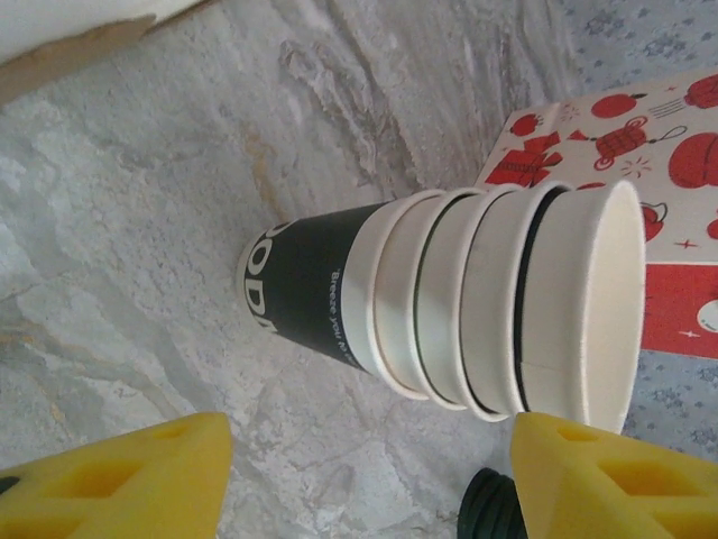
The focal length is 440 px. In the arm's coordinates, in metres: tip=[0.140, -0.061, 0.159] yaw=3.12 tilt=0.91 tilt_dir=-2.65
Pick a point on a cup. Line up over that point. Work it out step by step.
Cup: pixel (581, 292)
Where the gripper would land: (116, 338)
Offset right in the picture ≈ 0.050 m
Offset up in the picture ≈ 0.028 m
Picture right, in the arm's axes = (cos(yaw), sin(yaw)) = (cos(3.12), sin(3.12)) = (-1.000, 0.022)
Picture up, in the arm's axes = (-sin(yaw), cos(yaw)) = (-0.022, -1.000)
Move = offset right × picture right + offset up × picture up = 0.050 × (-1.000, 0.022) + 0.028 × (-0.022, -1.000) = (-0.051, -0.027) m
Target = tip + move = (0.140, -0.061) + (-0.051, -0.027) = (0.089, -0.088) m
Distance to move = √((-0.051)² + (-0.027)²) = 0.058 m
Lined up before moving (within 0.02 m)? 0.058 ≥ 0.02, so no
